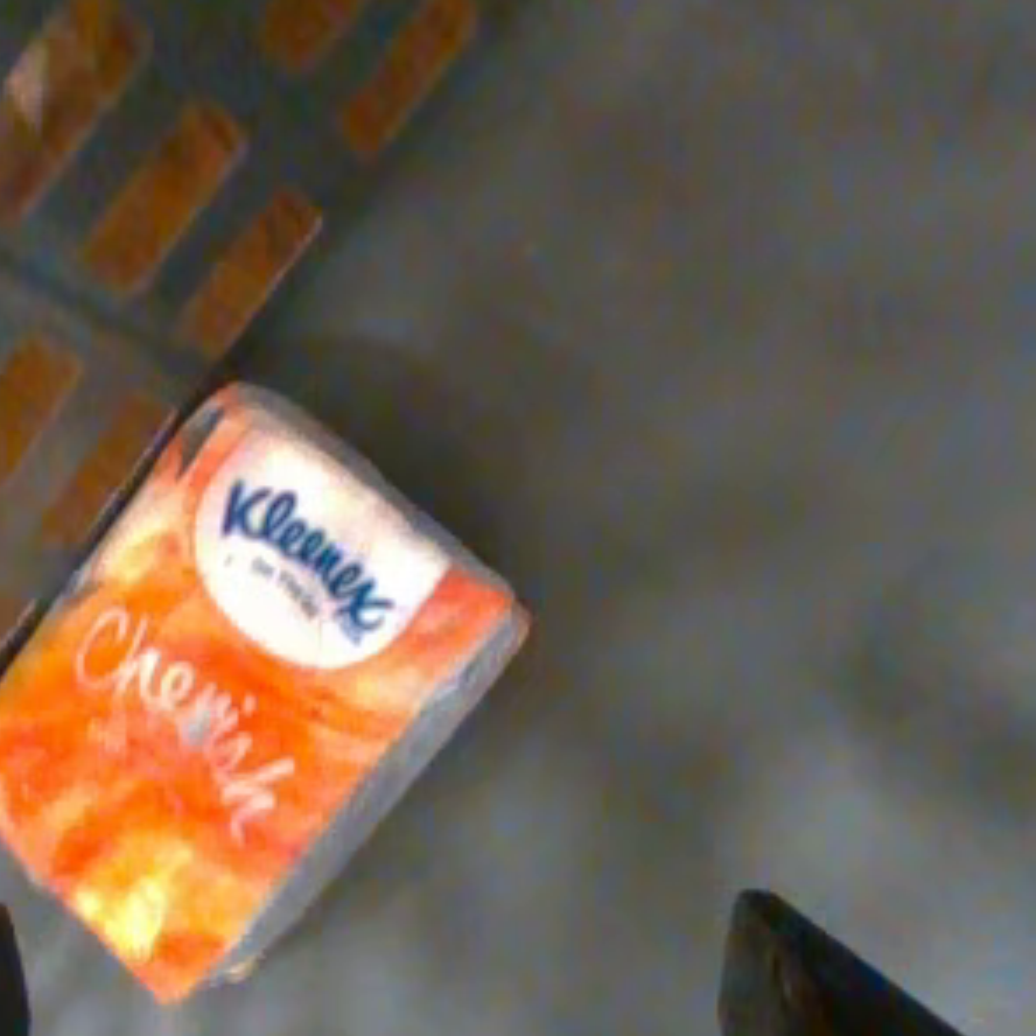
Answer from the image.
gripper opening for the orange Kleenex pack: 77 millimeters.
